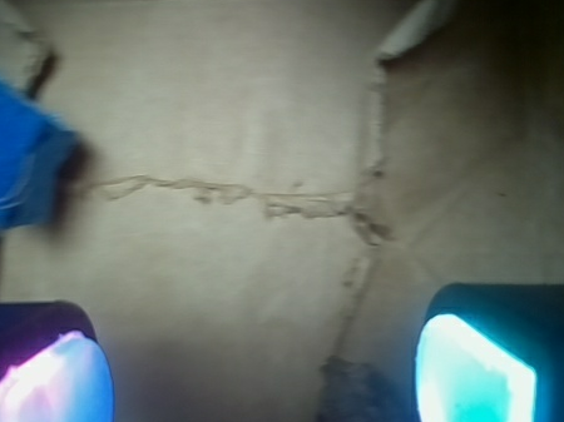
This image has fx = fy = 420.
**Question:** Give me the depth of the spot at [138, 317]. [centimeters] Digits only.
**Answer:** 11.2

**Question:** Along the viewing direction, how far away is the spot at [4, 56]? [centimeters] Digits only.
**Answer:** 11.6

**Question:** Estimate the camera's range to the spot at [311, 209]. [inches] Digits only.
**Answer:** 4.5

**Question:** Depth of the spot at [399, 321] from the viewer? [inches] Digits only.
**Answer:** 4.4

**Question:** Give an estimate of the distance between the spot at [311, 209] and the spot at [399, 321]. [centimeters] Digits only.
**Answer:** 3.7

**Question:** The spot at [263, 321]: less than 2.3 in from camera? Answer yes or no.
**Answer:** No.

